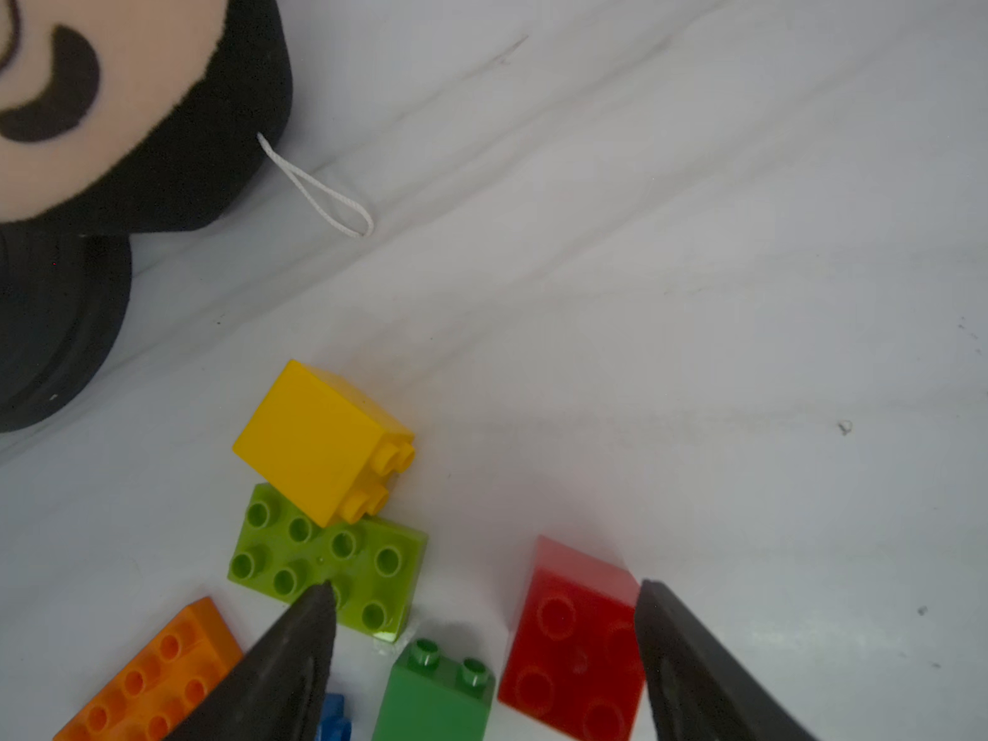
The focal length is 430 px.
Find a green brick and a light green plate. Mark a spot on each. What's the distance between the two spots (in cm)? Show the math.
Green brick: pixel (431, 700), depth ≈ 12.4 cm
Light green plate: pixel (327, 564), depth ≈ 14.1 cm
Offset in the image plane ≈ 4.8 cm
Depth offset = 14.1 − 12.4 = 1.7 cm
Distance = √(offset in the image plane² + depth offset²) = √(4.8² + 1.7²) = 5.1 cm
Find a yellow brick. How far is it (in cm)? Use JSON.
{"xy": [319, 440], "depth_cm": 12.5}
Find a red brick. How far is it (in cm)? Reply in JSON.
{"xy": [575, 648], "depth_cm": 10.0}
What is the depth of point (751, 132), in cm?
15.5
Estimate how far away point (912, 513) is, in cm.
12.9
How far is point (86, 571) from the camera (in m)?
0.162
